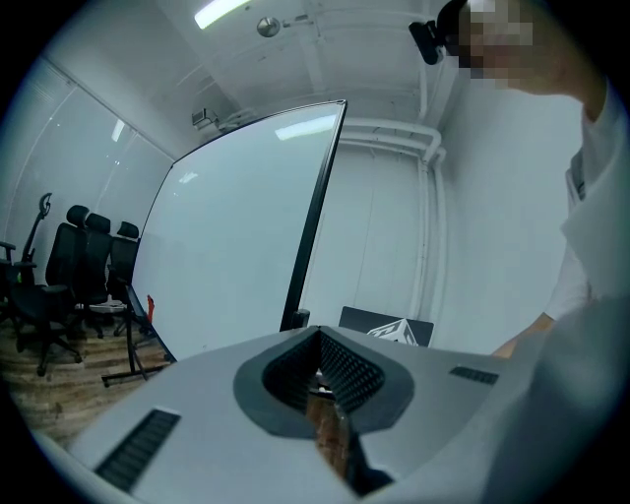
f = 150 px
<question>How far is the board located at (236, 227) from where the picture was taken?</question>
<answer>around 0.311 m</answer>
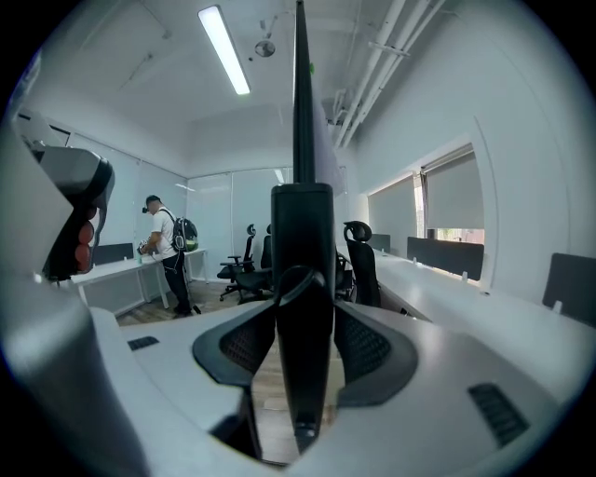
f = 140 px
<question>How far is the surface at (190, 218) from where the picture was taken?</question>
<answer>around 2.550 m</answer>
